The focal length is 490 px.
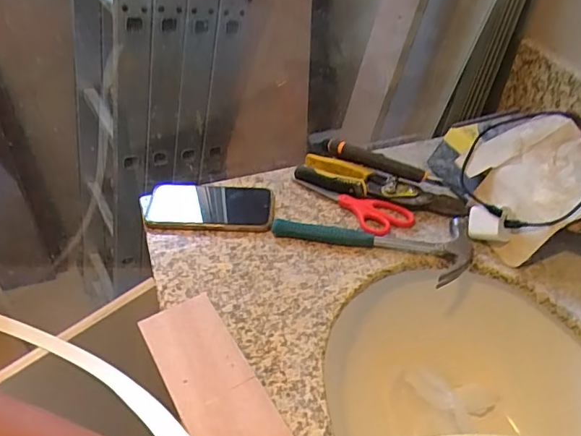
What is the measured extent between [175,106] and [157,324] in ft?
0.975

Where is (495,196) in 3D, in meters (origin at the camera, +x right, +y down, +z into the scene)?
(0.262, -0.028, 0.641)

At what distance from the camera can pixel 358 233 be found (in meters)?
0.644

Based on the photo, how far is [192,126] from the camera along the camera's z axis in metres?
0.981

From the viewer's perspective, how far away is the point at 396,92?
34.44 inches

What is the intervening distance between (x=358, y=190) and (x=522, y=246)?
219 mm

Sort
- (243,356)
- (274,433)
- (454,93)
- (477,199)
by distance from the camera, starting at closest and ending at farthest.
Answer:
1. (274,433)
2. (243,356)
3. (477,199)
4. (454,93)

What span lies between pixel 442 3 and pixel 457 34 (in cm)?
5.4

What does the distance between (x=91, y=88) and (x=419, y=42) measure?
0.945 meters

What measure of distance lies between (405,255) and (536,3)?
16.87 inches

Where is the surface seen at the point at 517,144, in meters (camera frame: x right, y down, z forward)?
(0.295, -0.096, 0.653)

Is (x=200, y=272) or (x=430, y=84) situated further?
(x=430, y=84)

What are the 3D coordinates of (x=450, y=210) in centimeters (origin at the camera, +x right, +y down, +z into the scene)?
(21.5, -1.1, 67.1)

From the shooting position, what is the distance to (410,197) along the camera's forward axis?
68.7 cm

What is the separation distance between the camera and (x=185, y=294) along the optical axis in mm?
582

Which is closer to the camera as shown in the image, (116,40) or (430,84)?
(430,84)

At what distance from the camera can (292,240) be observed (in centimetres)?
64.8

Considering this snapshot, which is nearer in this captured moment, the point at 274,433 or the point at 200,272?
the point at 274,433

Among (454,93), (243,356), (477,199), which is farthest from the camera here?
(454,93)

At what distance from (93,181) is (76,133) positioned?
179 mm

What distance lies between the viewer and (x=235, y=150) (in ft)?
3.268

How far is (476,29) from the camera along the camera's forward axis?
29.28 inches

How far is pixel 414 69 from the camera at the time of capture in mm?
861
